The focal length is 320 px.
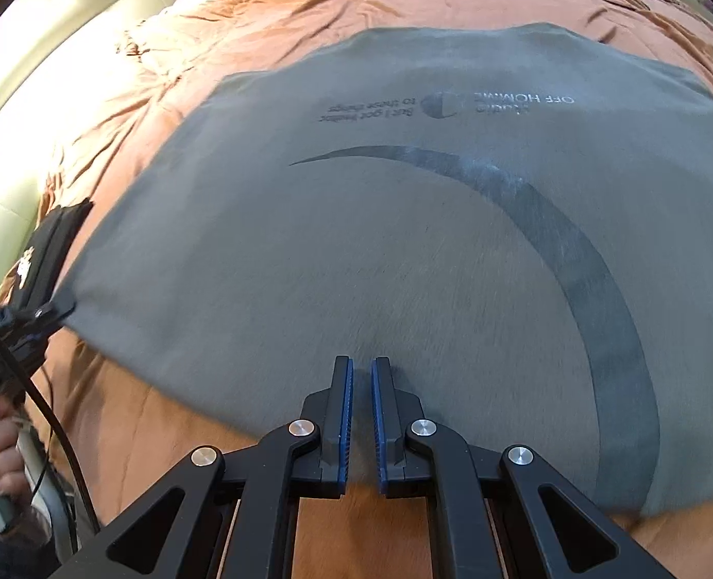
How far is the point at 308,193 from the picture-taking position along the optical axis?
6.93 inches

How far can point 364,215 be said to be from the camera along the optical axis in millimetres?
157

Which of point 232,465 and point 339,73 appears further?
point 339,73

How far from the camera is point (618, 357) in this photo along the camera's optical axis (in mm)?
93

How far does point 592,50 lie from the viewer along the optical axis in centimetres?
16.2

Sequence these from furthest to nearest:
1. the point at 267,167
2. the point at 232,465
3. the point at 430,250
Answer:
the point at 267,167, the point at 430,250, the point at 232,465

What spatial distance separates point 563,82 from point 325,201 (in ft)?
0.595

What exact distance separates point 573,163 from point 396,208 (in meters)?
0.096

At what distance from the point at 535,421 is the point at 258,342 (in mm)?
119

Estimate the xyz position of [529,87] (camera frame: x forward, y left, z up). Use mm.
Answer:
(164, -112, 131)

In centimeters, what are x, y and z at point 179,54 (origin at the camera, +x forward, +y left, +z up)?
(65.9, 50.9, 66.7)

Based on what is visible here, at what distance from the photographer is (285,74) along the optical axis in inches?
10.58

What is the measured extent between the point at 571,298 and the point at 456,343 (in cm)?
5.0

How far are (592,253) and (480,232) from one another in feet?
0.168

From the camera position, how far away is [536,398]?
0.100 meters

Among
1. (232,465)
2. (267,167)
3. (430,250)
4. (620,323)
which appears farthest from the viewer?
(267,167)

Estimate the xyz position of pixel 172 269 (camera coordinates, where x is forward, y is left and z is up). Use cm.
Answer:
(18.8, 11.7, 1.3)

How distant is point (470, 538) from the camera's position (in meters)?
0.046

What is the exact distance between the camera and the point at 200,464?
0.215 feet

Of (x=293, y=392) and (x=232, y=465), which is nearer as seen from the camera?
(x=232, y=465)

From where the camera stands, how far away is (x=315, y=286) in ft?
0.484

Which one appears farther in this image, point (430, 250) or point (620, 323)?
point (430, 250)

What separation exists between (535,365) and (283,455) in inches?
3.51
